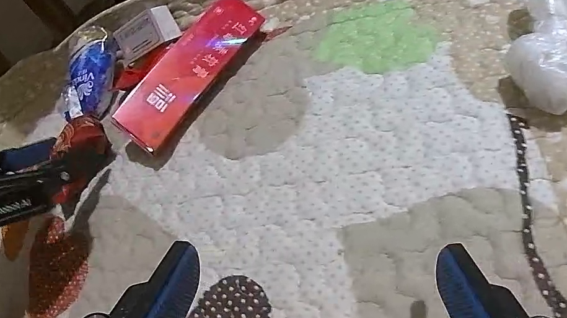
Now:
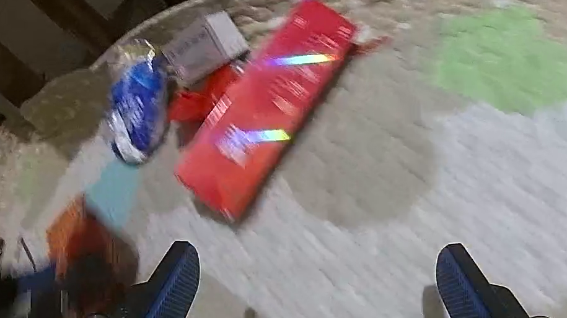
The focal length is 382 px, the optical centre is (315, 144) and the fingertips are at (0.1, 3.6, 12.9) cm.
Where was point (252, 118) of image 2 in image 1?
[175, 80]
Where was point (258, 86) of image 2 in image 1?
[183, 57]
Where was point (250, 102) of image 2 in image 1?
[175, 69]
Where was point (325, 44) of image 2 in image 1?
[237, 28]
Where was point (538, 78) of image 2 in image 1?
[400, 49]
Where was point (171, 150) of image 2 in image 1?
[114, 116]
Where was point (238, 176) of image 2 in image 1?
[161, 126]
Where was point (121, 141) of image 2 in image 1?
[73, 110]
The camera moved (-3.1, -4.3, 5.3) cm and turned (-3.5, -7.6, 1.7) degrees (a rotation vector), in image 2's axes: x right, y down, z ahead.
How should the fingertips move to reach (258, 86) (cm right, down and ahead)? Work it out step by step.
Same point in image 1: (183, 57)
Lens distortion: too large to triangulate
Depth by eye ≈ 20.4 cm
Right of the camera = (x − centre x) × depth ÷ focal length = (258 − 315) × 20.4 ÷ 382 = -3.0 cm
Down from the camera = (y − centre y) × depth ÷ focal length = (86 − 144) × 20.4 ÷ 382 = -3.1 cm
From the fingertips = (right, down, depth) − fingertips = (-3.0, -3.1, 20.4) − (0.1, 3.6, 12.9) = (-3.1, -6.7, 7.5) cm
Between the fingers? no
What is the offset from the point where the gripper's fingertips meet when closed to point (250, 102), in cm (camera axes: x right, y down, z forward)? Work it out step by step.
Same point in image 1: (175, 69)
Lens distortion: too large to triangulate
Depth by eye ≈ 20.1 cm
Right of the camera = (x − centre x) × depth ÷ focal length = (250 − 315) × 20.1 ÷ 382 = -3.4 cm
Down from the camera = (y − centre y) × depth ÷ focal length = (102 − 144) × 20.1 ÷ 382 = -2.2 cm
From the fingertips = (right, down, depth) − fingertips = (-3.4, -2.2, 20.1) − (0.1, 3.6, 12.9) = (-3.5, -5.8, 7.2) cm
Between the fingers? no
